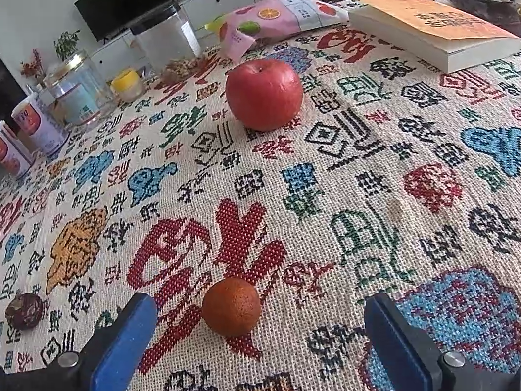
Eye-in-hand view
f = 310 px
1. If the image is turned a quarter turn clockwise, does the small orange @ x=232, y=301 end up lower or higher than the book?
Higher
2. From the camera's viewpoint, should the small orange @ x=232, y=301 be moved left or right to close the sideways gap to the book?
Right
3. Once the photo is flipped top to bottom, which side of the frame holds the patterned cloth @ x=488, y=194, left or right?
Right
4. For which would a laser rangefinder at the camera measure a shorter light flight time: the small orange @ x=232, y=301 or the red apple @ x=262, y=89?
The small orange
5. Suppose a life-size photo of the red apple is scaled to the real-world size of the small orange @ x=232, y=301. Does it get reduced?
Yes
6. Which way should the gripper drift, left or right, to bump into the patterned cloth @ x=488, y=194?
Right
